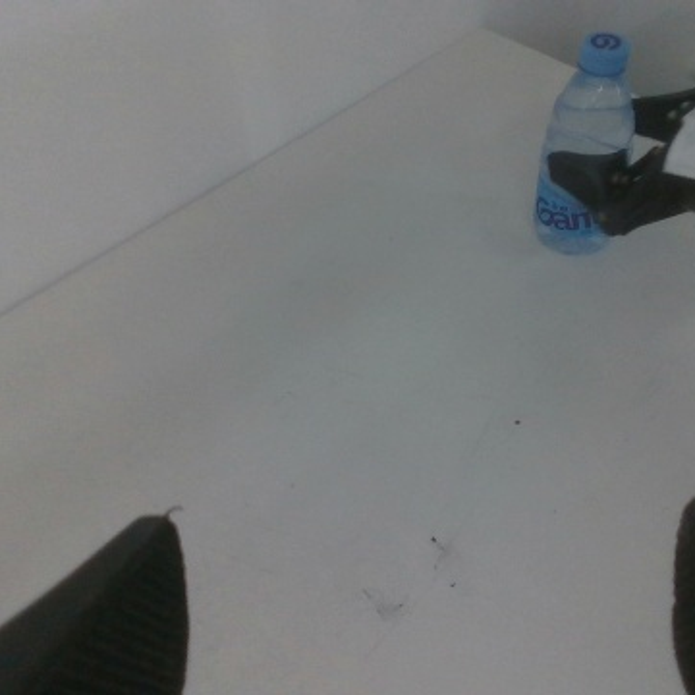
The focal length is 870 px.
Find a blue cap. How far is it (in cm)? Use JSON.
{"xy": [607, 49], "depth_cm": 55.9}
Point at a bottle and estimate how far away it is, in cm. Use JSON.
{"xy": [589, 128], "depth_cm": 58.5}
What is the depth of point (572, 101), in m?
0.58
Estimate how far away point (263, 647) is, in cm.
48.3
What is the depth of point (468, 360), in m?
0.61
